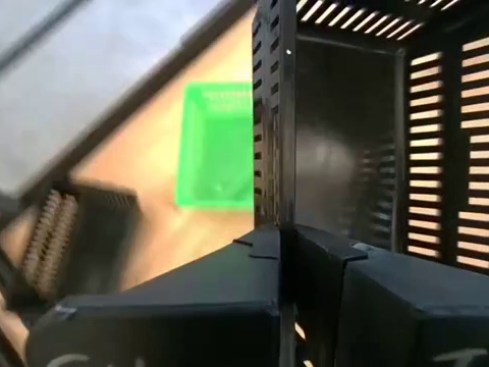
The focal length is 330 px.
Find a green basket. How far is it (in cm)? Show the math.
Pixel: (214, 176)
Opposite edges: (214, 84), (214, 208)
Span in the image = 208 - 84 = 124 px
Actual span ≈ 14.6 cm
Distance = focal length × actual span / span in the image = 330 × 14.6 / 124 = 38.9 cm
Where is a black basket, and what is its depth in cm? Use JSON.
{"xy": [71, 264], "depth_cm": 39.4}
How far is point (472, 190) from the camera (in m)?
0.182
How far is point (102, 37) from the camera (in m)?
1.475
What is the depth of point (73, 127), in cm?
134.8
